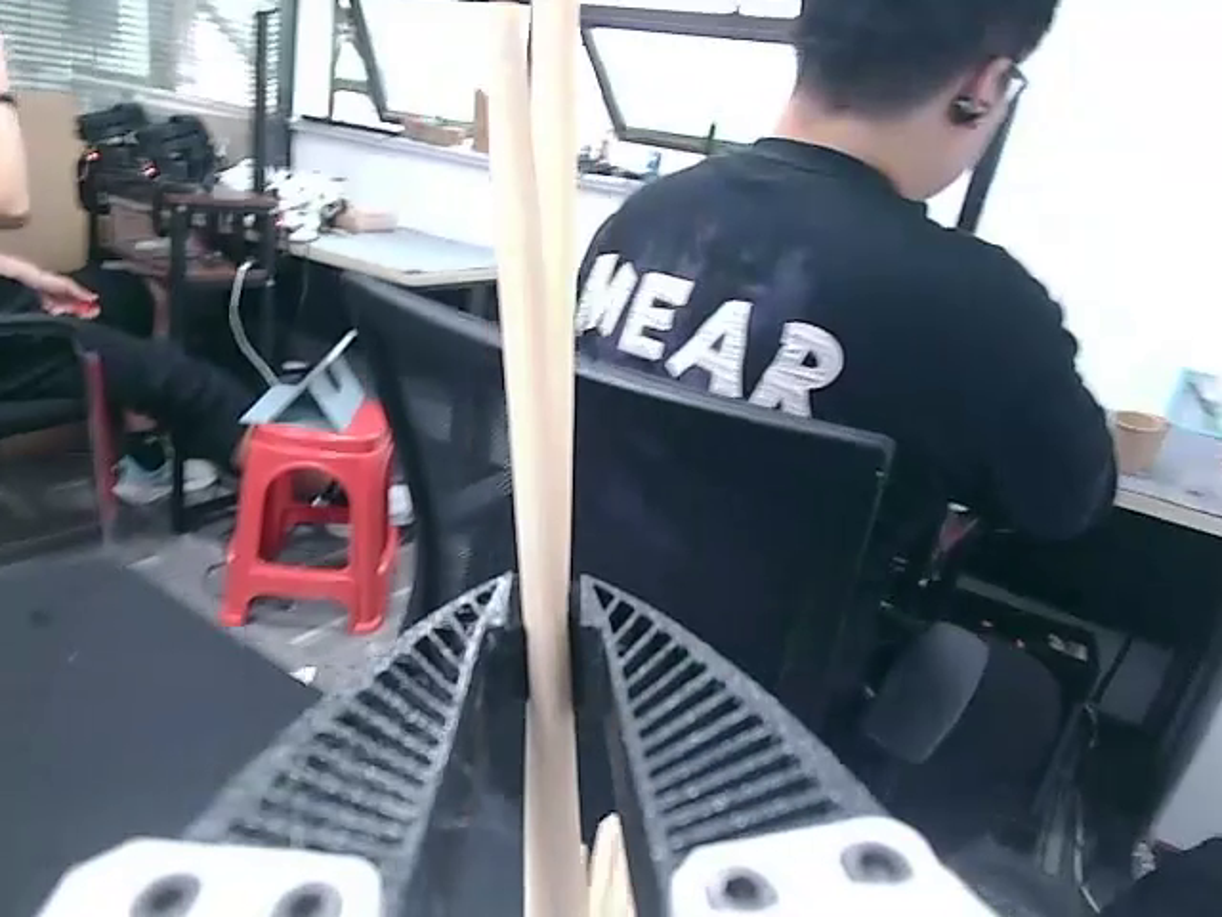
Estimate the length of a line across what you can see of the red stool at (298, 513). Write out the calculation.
Physical size ≈ 30.7 cm
Endpoints: (239, 510), (388, 519)
Apparent size = √((388 − 239)² + (519 − 510)²) = 149 px
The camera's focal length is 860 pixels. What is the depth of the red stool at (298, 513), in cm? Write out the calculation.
Distance = focal length × physical size / apparent size = 860 × 30.7 / 149 = 177.2 cm
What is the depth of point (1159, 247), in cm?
170.4
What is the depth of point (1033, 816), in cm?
154.2
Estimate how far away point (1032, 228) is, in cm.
180.1
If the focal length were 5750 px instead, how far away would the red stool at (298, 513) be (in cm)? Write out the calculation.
Distance = focal length × physical size / apparent size = 5750 × 30.7 / 149 = 1184.7 cm
